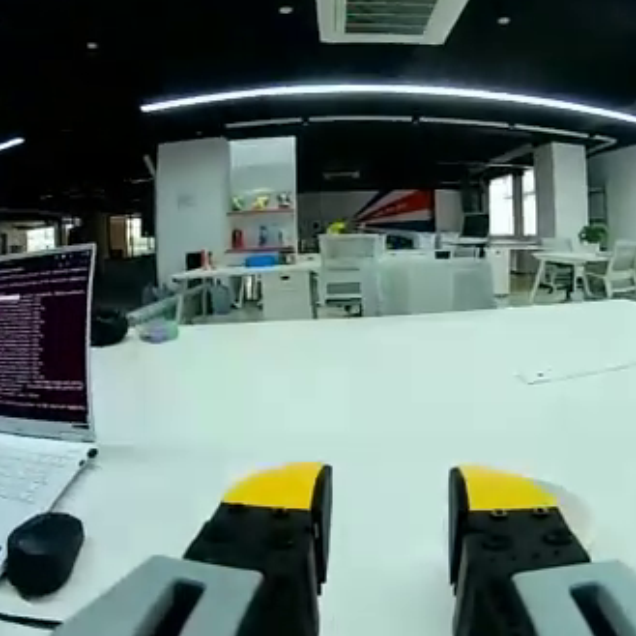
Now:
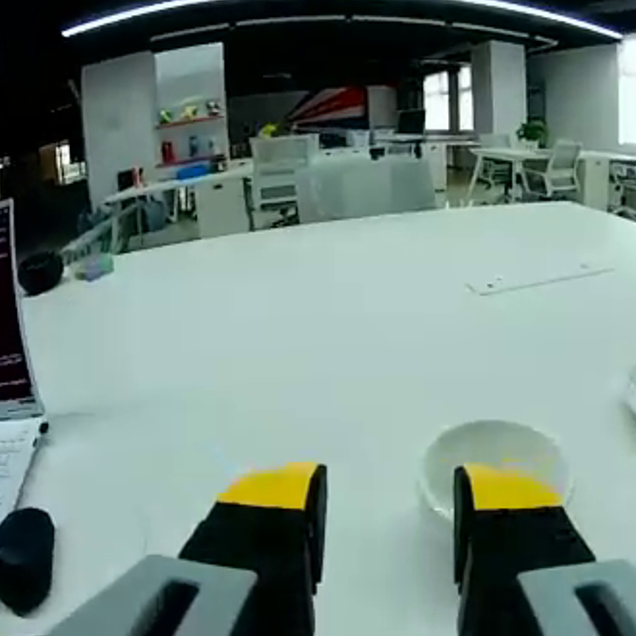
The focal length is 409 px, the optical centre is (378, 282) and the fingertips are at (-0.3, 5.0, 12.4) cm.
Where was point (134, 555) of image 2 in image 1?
[142, 558]
